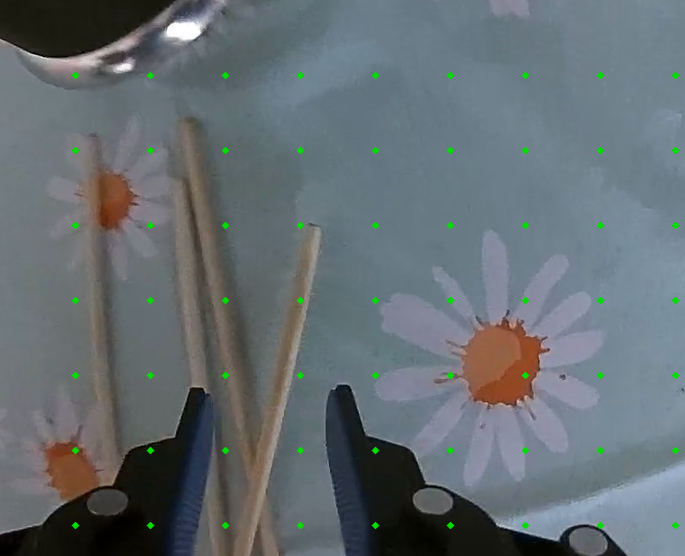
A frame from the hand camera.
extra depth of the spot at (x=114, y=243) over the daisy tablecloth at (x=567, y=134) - 1.1 in
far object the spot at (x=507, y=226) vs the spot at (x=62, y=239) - the spot at (x=62, y=239)
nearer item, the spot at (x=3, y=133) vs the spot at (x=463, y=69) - the spot at (x=463, y=69)
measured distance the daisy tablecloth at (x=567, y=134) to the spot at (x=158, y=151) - 4.9 in
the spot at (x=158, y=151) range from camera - 6.2 in
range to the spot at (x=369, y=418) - 5.8 in
